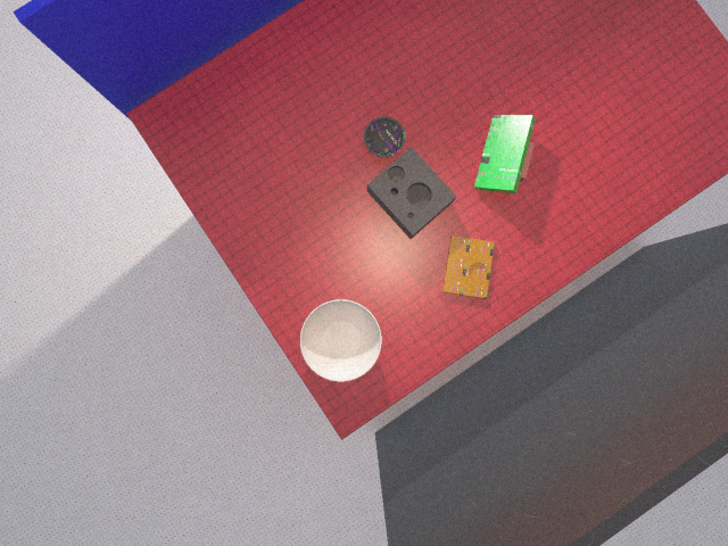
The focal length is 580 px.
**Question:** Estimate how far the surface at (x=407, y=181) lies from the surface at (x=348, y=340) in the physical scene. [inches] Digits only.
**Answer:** 13.7

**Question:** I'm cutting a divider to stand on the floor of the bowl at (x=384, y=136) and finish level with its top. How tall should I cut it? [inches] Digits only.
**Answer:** 1.2

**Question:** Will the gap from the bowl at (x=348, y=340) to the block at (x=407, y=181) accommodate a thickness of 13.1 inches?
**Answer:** no

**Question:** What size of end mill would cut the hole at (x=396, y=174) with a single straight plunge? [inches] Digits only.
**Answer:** 1.4

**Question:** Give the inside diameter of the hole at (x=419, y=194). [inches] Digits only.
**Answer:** 2.0

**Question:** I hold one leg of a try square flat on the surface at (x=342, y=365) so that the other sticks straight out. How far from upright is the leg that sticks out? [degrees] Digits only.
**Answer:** 40

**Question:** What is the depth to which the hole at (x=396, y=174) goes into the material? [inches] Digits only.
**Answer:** 0.5

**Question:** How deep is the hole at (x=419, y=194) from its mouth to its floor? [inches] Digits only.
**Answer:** 0.8

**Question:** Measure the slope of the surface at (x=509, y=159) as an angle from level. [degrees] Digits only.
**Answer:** 33

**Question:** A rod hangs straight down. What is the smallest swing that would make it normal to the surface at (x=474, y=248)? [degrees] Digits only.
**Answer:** 0

